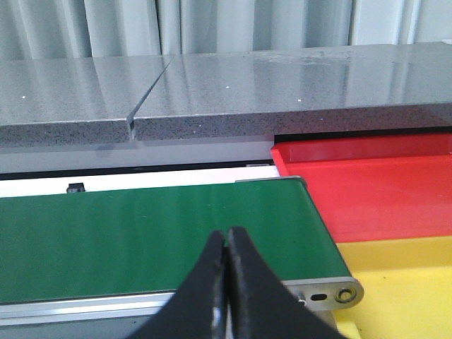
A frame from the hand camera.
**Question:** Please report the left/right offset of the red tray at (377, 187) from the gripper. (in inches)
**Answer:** Right by 8.2 in.

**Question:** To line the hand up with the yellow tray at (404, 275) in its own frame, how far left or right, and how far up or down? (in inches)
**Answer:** Right by 6.6 in, down by 5.7 in.

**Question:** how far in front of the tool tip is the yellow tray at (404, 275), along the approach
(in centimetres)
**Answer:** Approximately 17.0 cm.

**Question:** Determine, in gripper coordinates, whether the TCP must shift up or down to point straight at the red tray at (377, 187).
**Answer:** Down.

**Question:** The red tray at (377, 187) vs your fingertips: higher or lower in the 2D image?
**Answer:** Higher.

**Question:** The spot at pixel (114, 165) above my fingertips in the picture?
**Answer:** Yes.

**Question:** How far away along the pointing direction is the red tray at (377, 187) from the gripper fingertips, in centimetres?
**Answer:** Approximately 33.5 cm.

